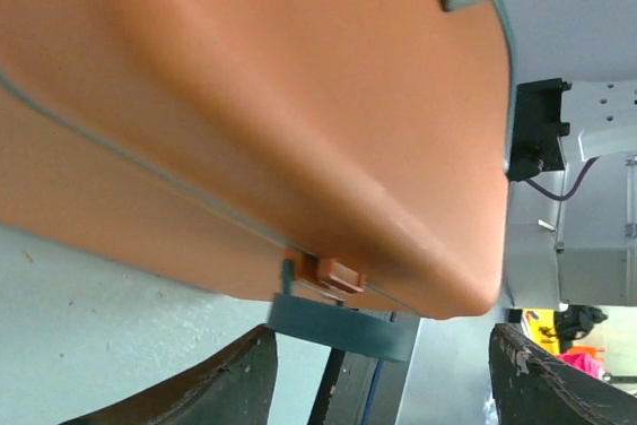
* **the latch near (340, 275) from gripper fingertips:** 0.02 metres.
